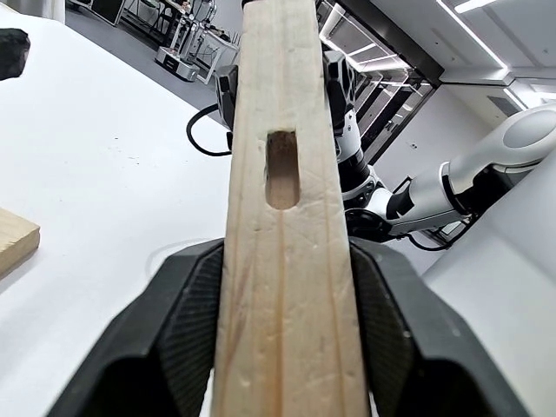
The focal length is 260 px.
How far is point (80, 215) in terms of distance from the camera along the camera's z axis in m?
0.265

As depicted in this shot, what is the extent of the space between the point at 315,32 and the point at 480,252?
218 mm

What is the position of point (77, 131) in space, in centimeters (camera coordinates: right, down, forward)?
(-27.9, -13.0, 35.7)

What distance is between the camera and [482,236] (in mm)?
236

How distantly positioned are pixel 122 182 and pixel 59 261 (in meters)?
0.142

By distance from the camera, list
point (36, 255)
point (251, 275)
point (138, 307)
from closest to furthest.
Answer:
point (138, 307), point (251, 275), point (36, 255)

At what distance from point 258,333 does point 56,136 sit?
0.400 meters

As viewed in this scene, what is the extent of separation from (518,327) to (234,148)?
0.740ft

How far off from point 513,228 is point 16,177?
1.470 ft

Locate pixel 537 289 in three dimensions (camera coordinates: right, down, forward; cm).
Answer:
(17.8, 4.3, 18.3)

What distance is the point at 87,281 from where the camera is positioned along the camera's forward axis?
0.222 m

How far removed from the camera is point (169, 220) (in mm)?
333

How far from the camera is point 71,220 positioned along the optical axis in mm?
255

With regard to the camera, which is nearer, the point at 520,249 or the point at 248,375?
the point at 248,375

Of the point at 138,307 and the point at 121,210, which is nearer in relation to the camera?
the point at 138,307

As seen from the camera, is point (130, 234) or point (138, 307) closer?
point (138, 307)

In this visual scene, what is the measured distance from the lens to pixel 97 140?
0.368m

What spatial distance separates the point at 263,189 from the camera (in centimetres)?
8.9

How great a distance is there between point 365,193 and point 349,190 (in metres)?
0.021

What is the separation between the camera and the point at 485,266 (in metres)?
0.217

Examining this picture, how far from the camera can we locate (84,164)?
0.319m

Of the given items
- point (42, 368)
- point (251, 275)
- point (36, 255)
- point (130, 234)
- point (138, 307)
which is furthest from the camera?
point (130, 234)

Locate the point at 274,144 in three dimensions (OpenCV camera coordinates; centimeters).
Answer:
(-0.4, -3.2, 10.2)
